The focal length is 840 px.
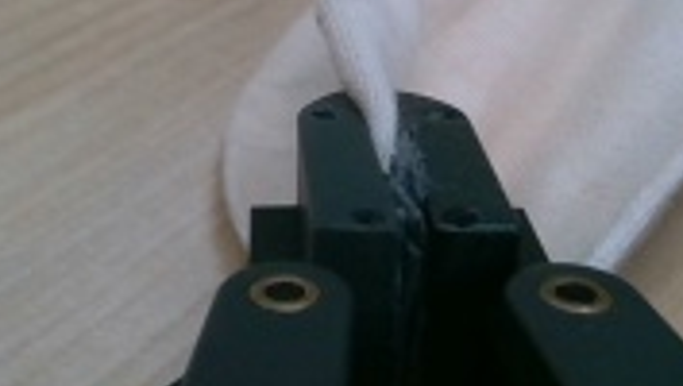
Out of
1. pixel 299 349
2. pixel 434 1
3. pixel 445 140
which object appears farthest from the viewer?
pixel 434 1

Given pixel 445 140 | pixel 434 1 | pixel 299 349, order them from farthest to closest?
1. pixel 434 1
2. pixel 445 140
3. pixel 299 349

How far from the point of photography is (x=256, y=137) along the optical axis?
132 millimetres

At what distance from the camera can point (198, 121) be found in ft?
0.448

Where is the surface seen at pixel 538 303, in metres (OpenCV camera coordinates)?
(0.017, 0.009, 0.074)

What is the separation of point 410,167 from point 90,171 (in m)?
0.057

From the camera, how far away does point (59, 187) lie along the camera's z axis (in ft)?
0.407

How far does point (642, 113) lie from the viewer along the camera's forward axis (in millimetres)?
134

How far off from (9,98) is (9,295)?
0.033 m

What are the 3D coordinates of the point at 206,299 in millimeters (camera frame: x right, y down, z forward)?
(-20, 15, 122)

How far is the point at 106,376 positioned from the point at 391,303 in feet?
0.163

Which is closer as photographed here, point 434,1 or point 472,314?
point 472,314

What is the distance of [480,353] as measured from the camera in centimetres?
8.5

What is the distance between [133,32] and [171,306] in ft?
0.166

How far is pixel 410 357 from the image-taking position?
8.6cm

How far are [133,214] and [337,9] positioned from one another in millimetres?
43

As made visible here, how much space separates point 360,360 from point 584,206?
0.054 metres

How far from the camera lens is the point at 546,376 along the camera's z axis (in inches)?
2.63

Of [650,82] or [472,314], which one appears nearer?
[472,314]

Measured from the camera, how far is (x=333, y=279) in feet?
0.249

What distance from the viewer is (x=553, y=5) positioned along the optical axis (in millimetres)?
144

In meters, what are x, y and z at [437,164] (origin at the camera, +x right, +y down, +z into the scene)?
(0.010, -0.003, 0.092)

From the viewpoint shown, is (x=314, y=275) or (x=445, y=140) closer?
(x=314, y=275)
